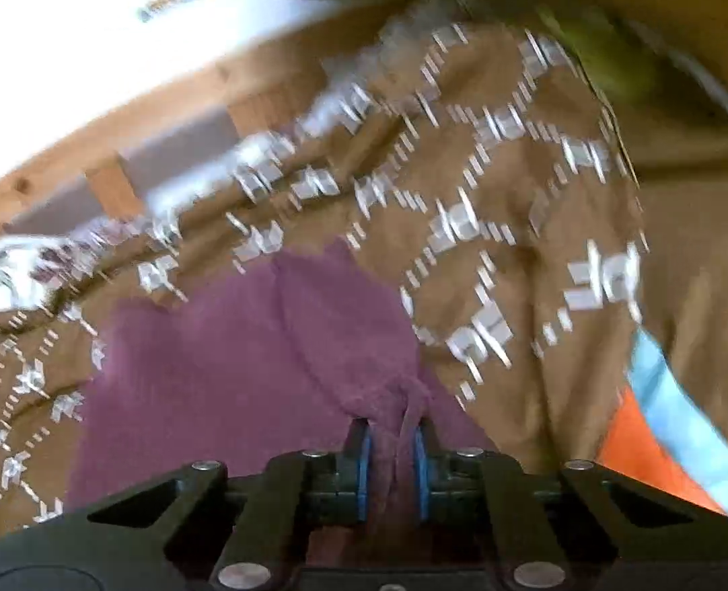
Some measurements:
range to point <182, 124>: 0.549 metres.
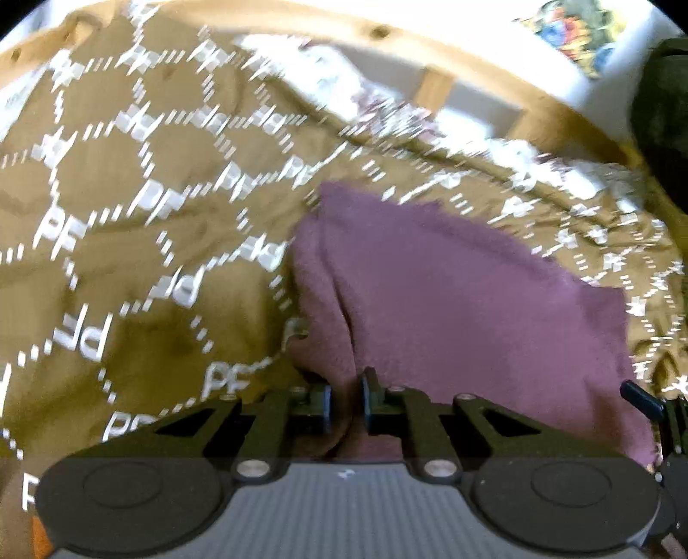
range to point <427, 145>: 0.336 metres.
